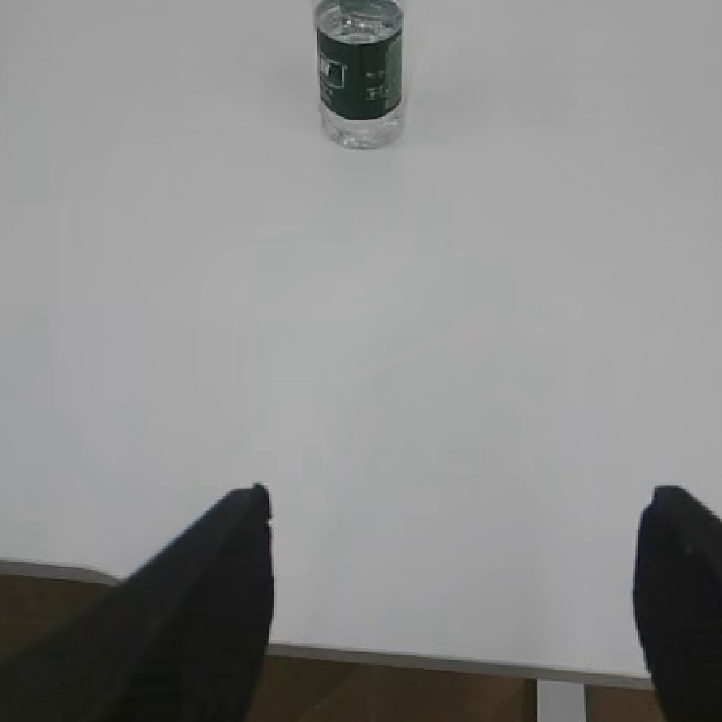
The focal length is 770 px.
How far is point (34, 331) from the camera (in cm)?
41.6
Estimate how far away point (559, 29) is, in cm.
65.0
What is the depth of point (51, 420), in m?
0.39
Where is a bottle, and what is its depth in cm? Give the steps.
Pixel: (357, 30)
Opposite edges: (319, 74), (401, 74)
Size in pixels = 401 - 319 = 82 px
Physical size ~ 5.3 cm
Depth = focal length * physical size / size in pixels = 770 * 5.3 / 82 = 49.8 cm
